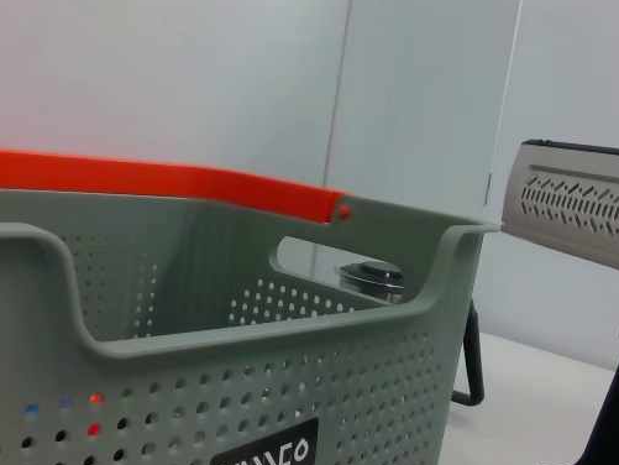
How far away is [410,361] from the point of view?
1.179 feet

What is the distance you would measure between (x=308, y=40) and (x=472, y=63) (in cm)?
30.2

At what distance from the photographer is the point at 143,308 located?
0.536 metres

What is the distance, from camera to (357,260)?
746mm

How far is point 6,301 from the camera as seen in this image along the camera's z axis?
0.652ft

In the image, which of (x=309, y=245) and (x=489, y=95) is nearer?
(x=309, y=245)

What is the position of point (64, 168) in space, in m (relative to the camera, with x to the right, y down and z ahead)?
(-0.156, -0.041, 0.478)

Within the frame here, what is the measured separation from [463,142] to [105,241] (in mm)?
524

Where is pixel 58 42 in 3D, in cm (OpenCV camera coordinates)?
(-15.8, -11.9, 47.0)

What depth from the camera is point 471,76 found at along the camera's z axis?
2.890 feet

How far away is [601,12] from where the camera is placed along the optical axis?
0.901 m

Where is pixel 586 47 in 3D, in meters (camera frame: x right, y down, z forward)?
(0.330, -0.221, 0.913)

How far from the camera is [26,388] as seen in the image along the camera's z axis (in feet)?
0.687

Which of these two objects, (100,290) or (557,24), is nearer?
(100,290)

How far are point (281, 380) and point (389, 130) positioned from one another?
20.41 inches

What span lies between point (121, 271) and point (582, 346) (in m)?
0.629

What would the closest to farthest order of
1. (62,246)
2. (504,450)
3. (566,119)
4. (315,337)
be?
1. (62,246)
2. (315,337)
3. (504,450)
4. (566,119)

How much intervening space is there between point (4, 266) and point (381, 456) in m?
0.217

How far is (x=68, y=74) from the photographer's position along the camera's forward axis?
18.87 inches

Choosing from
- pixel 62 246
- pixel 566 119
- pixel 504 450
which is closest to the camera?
pixel 62 246

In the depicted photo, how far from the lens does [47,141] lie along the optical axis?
47.9cm

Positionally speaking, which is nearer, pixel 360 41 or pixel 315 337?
pixel 315 337

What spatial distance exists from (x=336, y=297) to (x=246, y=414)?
0.748 feet
